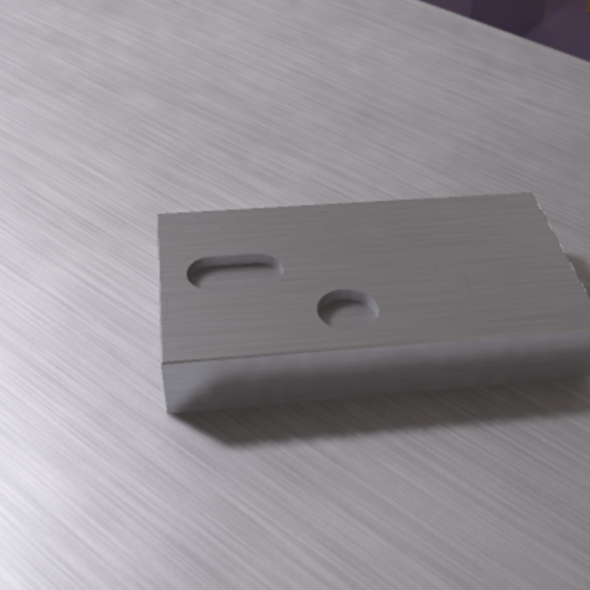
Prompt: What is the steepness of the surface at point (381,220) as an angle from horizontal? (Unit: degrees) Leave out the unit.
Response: 0

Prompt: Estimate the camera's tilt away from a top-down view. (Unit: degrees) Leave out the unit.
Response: 48

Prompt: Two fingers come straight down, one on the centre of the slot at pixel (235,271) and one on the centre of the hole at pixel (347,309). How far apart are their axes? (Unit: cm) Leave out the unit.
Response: 3

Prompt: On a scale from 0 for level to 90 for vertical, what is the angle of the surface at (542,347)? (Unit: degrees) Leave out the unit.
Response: 90

